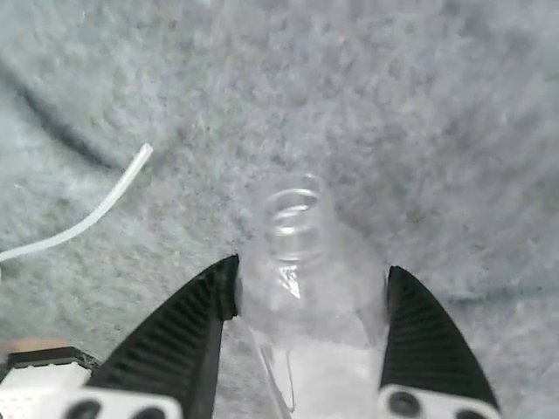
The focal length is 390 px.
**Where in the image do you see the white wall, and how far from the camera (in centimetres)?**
not in this picture

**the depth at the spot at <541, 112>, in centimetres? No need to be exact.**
10 cm

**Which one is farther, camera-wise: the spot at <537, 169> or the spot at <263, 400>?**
the spot at <263, 400>

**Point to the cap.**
no cap in this image

